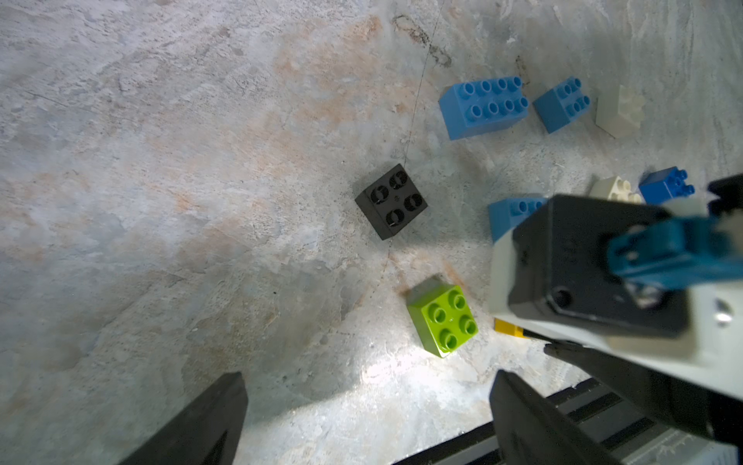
[request] After releasing the lime green brick at pixel <441, 316>, which way in the camera image should the wrist move to get to the white brick at pixel <620, 110>, left or right?
[reply] right
[request] Taking error as where the robot ended minus where it should be, in image x increasing rightward: if it should be at the white brick at pixel <620, 110> but ended at the lime green brick at pixel <441, 316>, is the error negative or positive?
[reply] negative
[request] If the photo were rotated 90 degrees clockwise, which would be further left: the white brick at pixel <620, 110> or the loose black brick at pixel <392, 199>?
[reply] the loose black brick
[request] Consider two statements: the loose black brick at pixel <392, 199> is to the right of the square blue brick at pixel <563, 104>, and the loose black brick at pixel <392, 199> is to the left of the square blue brick at pixel <563, 104>. Which statement holds, the second claim or the first claim?
[reply] the second claim
